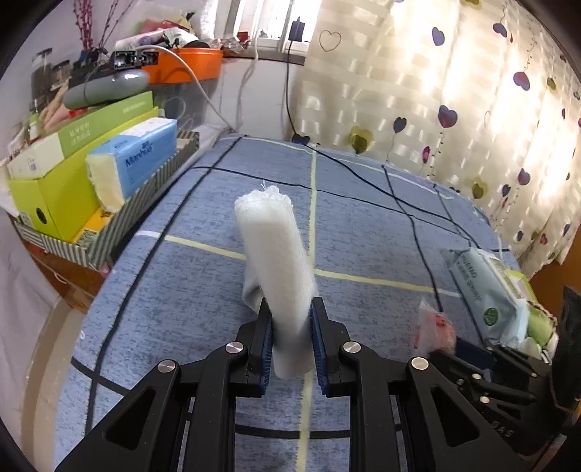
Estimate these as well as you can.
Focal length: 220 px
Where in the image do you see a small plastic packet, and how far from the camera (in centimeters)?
434,326, 15cm
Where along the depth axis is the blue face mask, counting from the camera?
This photo doesn't show any blue face mask.
